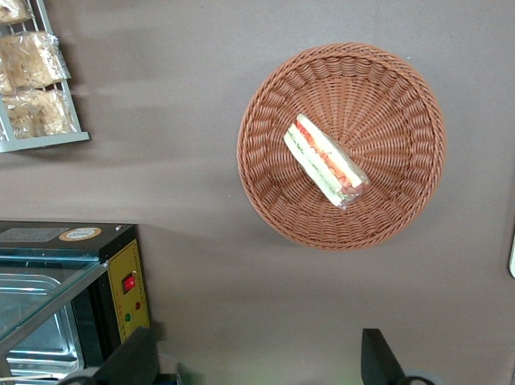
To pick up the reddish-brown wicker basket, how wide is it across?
11.5 in
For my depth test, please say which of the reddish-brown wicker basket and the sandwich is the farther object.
The reddish-brown wicker basket
